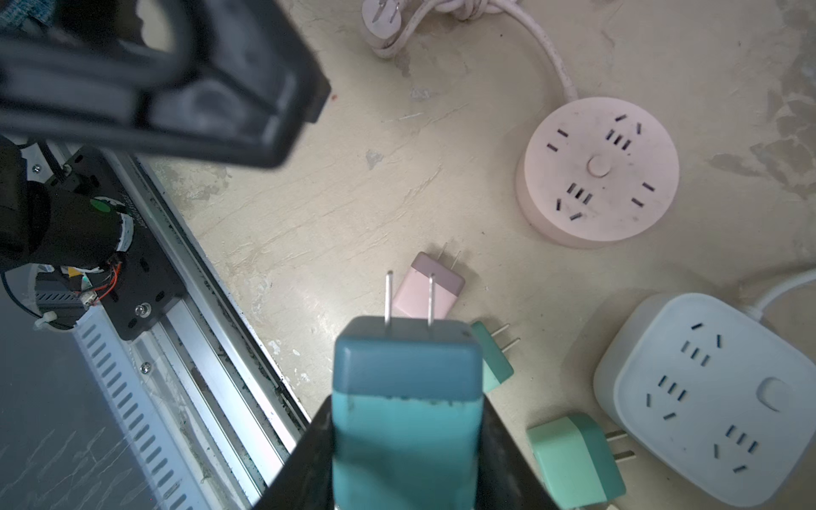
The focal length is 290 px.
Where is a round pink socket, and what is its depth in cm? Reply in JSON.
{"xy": [599, 165], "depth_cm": 20.1}
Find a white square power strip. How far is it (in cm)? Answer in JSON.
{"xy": [704, 385], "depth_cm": 17.4}
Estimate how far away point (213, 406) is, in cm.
25.7
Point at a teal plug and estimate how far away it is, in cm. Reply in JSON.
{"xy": [497, 369], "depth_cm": 19.6}
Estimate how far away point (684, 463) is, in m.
0.170
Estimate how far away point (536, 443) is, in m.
0.194
